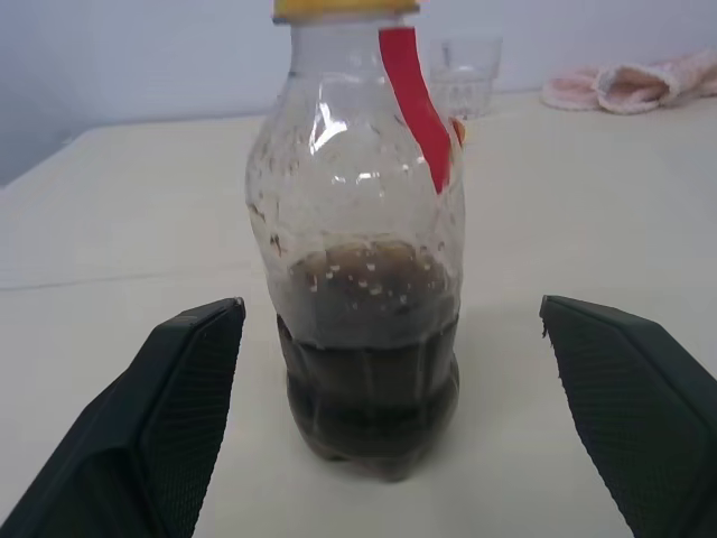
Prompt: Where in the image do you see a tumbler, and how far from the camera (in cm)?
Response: (466, 74), 48 cm

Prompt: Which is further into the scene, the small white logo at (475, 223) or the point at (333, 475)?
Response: Not found

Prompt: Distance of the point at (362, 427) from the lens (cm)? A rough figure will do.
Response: 14 cm

